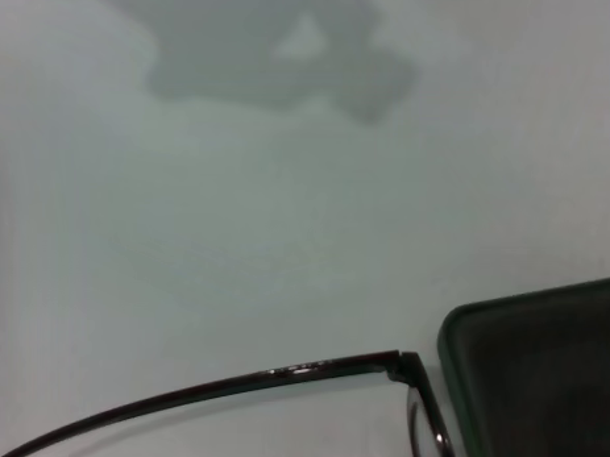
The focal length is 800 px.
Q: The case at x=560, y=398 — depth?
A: ~20.9 cm.
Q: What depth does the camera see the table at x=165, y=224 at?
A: ~24.1 cm.
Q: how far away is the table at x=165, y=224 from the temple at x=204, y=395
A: ~5.4 cm.
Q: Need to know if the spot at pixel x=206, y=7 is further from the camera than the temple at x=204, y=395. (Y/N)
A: Y.
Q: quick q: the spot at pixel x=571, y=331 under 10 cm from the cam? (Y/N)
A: N.
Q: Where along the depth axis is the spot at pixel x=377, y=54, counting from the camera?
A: ~26.8 cm.
